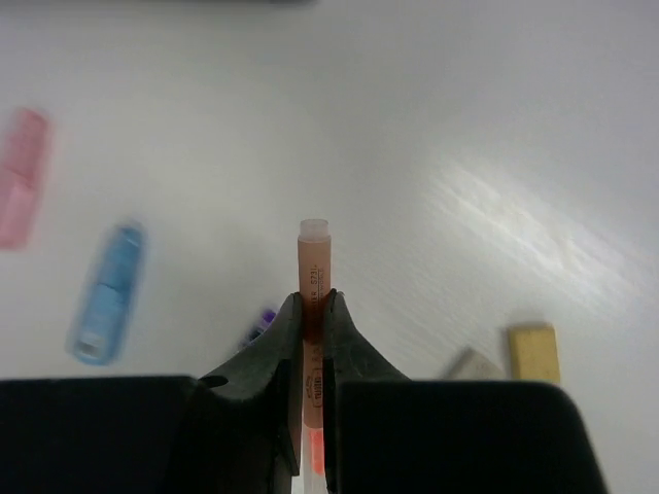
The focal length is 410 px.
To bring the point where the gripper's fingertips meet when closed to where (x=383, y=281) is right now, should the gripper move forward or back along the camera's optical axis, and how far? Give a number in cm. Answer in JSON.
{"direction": "forward", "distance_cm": 8.7}

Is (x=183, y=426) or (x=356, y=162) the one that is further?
(x=356, y=162)

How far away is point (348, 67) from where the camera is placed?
23.6 centimetres

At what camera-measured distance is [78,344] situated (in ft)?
0.77

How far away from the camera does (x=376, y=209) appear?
23.6 centimetres

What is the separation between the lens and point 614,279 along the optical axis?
22.7 cm

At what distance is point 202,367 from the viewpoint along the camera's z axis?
9.61 inches

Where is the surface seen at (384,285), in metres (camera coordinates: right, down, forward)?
(0.031, 0.021, 0.236)

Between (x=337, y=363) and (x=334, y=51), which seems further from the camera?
(x=334, y=51)

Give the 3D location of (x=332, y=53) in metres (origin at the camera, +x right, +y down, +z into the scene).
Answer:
(0.000, -0.115, 0.236)

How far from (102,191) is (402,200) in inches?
7.14

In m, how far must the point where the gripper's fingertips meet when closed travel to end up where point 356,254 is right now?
0.09

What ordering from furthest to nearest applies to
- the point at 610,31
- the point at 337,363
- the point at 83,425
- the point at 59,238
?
1. the point at 59,238
2. the point at 610,31
3. the point at 337,363
4. the point at 83,425

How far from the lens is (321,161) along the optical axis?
23.7 centimetres

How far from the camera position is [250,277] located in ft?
0.79

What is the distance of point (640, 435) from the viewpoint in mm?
226

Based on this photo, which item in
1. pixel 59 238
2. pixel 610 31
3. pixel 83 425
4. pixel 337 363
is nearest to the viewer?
pixel 83 425

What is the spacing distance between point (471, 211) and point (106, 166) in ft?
0.72

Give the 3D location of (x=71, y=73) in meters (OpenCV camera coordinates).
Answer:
(-0.160, -0.109, 0.247)

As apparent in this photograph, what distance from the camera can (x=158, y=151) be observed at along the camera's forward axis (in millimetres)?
244

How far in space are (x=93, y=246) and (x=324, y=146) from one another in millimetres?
154

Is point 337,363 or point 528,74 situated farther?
point 528,74

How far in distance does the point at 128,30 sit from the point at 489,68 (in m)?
0.22

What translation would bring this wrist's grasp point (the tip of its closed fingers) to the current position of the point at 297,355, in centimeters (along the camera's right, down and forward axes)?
(-0.2, 0.4, -6.0)

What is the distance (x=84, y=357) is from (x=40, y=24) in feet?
0.68

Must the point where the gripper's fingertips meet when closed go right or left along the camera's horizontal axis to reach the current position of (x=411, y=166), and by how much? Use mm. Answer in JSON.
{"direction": "right", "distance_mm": 51}
